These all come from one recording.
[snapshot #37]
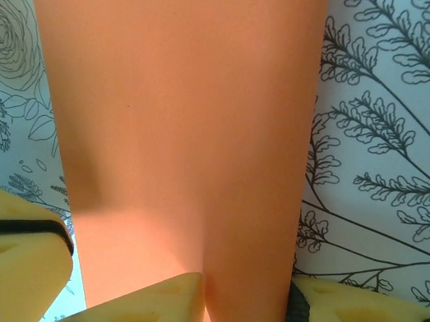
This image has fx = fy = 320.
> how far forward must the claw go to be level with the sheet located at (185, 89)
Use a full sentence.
To be level with the sheet located at (185, 89), the gripper must still advance 0.9 cm.
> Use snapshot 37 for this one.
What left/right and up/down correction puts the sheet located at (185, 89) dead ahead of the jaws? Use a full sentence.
The in-plane displacement between the gripper axis and the sheet located at (185, 89) amounts to 1.6 cm left and 5.5 cm up.
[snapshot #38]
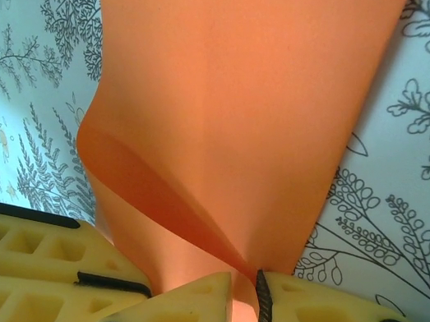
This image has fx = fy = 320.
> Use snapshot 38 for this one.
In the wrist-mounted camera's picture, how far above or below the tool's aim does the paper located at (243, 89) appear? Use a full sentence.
From the hand camera's perspective, the paper located at (243, 89) is offset from the gripper centerline by 5.5 cm up.
